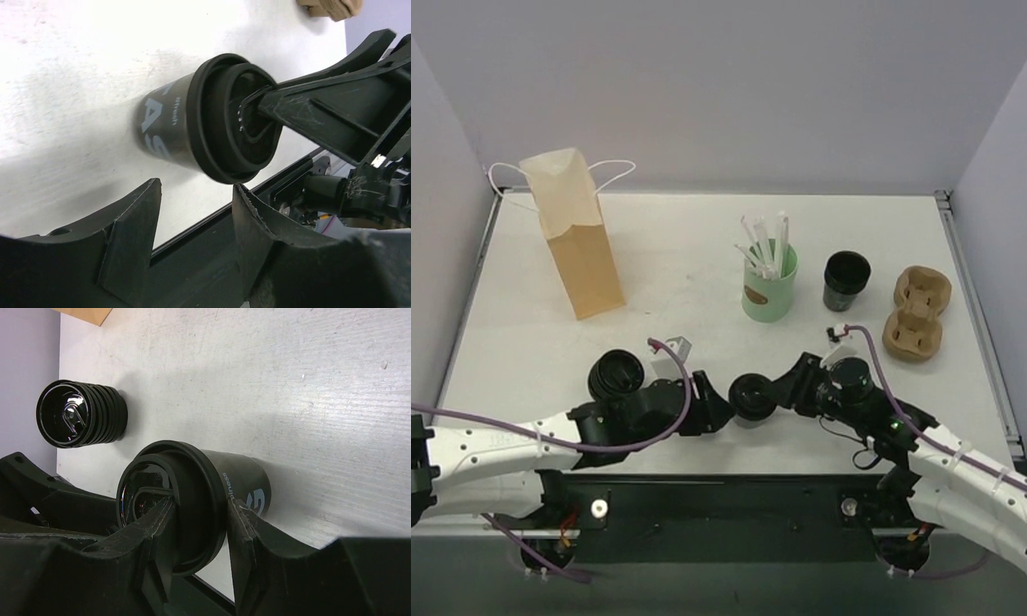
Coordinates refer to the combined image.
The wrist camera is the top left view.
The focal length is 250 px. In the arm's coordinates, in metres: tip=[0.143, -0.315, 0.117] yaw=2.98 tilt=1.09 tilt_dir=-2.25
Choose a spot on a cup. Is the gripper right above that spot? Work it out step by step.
Cup: pixel (187, 123)
Going straight down, the gripper lands at: (121, 175)
Gap right in the image ~ -0.004 m
Gap up in the image ~ 0.038 m
Image right, in the arm's axes = (cos(yaw), sin(yaw)) = (cos(2.98), sin(2.98)) = (-0.987, 0.161)
Image up, in the arm's axes = (-sin(yaw), cos(yaw)) = (-0.161, -0.987)
Move = gap right * image right + gap up * image up = -0.004 * (-0.987, 0.161) + 0.038 * (-0.161, -0.987) = (-0.002, -0.038) m
Goal = tip + move = (0.143, -0.315) + (-0.002, -0.038) = (0.141, -0.353) m
Length of the move = sqrt((-0.002)**2 + (-0.038)**2) = 0.038 m
Lined up (within 0.02 m)? 0.038 >= 0.02, so no
